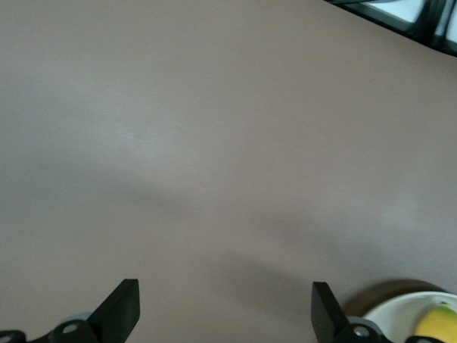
depth from camera for the lemon seen at column 443, row 325

307 mm.

Could you work out how far sideways the hand must move to line up with the lemon seen at column 443, row 325?

219 mm right.

in the cam frame, jaws up or down toward the lemon seen at column 443, row 325

Down.

